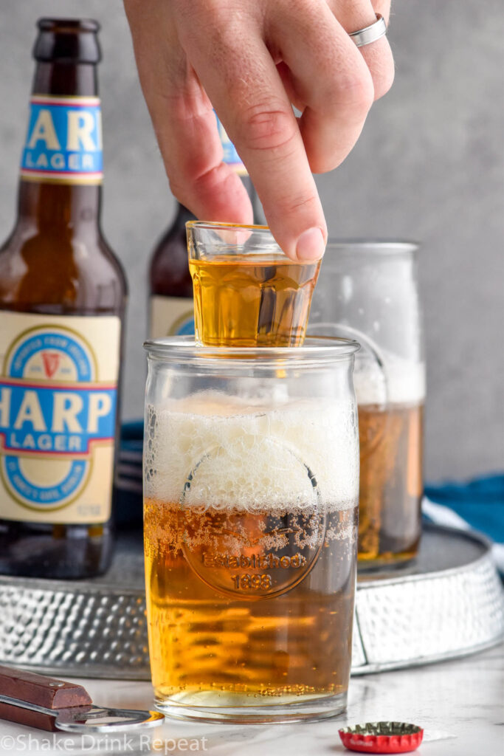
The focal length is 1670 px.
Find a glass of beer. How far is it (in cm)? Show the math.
Location: (249, 528)
Edges: (249, 349), (249, 721)
Span in the image = 721 − 349 = 372 px
True span ≈ 14.0 cm
Distance = focal length × true span / span in the image = 1670 × 14.0 / 372 = 62.8 cm
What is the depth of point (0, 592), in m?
0.737
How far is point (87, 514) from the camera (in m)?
0.779
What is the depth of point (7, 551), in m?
0.781
